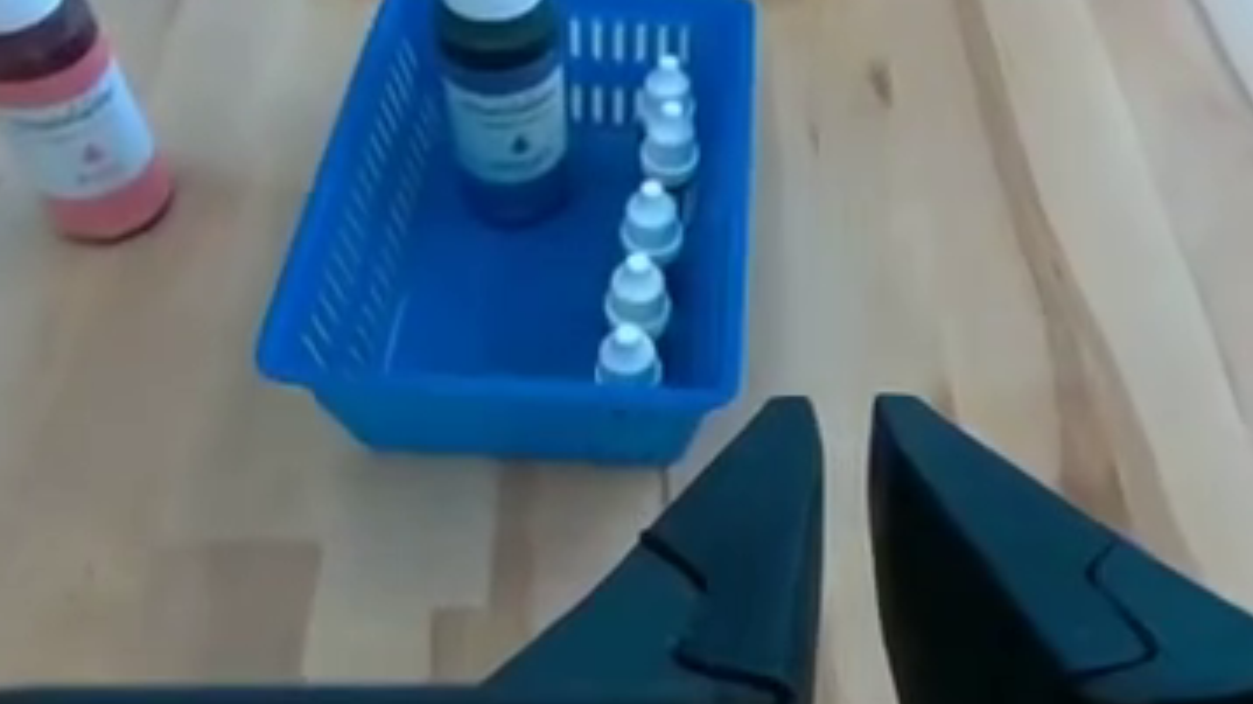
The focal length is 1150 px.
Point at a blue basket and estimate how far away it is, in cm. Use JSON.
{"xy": [432, 327], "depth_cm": 33.8}
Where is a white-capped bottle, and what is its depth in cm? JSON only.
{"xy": [628, 362], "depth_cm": 28.8}
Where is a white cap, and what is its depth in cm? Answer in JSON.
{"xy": [635, 288], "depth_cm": 30.1}
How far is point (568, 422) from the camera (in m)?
0.281
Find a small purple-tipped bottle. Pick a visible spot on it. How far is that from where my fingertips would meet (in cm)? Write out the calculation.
Where the fingertips would meet: at (868, 463), depth ≈ 10.9 cm
Small purple-tipped bottle: at (495, 12), depth ≈ 30.1 cm
Ahead = object depth - fingertip depth = 30.1 - 10.9 = 19.2 cm
Right of the fingertips ≈ -7.9 cm
Down from the fingertips ≈ -8.6 cm
Total distance = √(ahead² + right² + down²) = √(19.2² + (-7.9)² + (-8.6)²) = 22.5 cm
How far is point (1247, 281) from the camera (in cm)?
37.9
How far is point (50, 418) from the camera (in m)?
0.312
